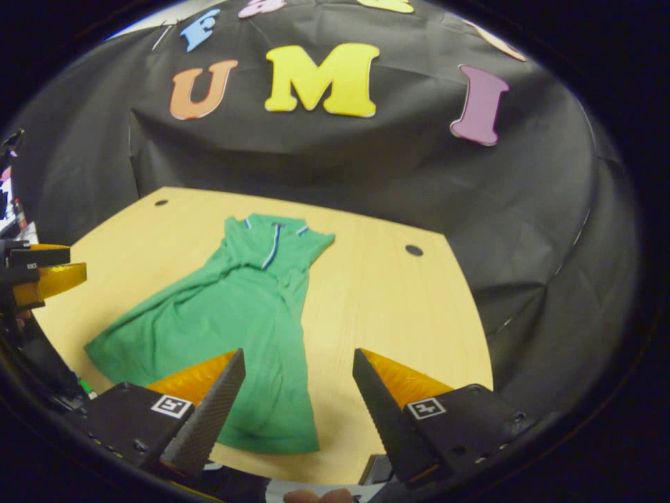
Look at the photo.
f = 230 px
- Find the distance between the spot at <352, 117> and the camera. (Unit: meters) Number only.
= 0.538
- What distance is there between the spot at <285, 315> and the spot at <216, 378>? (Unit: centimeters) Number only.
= 24.7
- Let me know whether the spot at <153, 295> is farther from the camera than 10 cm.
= Yes
